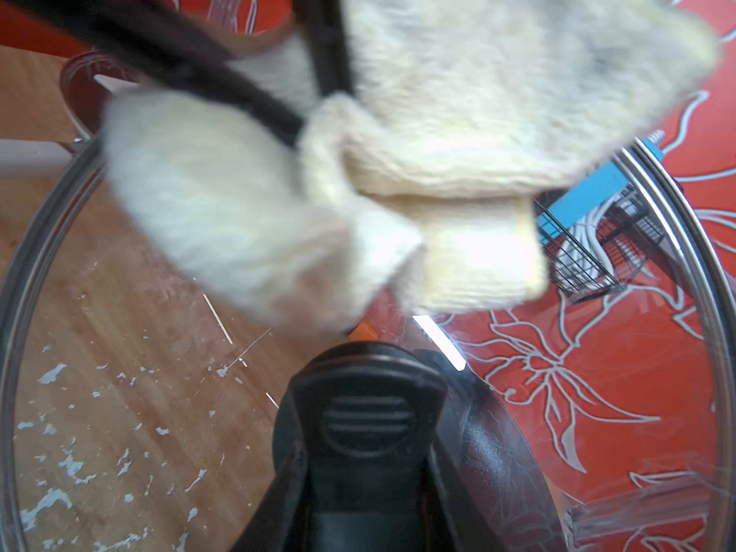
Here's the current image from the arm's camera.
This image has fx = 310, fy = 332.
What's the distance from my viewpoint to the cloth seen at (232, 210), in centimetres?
5.3 centimetres
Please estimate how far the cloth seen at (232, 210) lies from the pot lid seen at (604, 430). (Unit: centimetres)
72.7 centimetres
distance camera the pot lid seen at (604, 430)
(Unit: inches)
22.0 inches
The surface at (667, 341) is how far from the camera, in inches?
18.8 inches
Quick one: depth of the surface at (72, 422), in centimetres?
26.1 centimetres
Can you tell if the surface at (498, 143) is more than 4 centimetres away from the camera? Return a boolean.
True
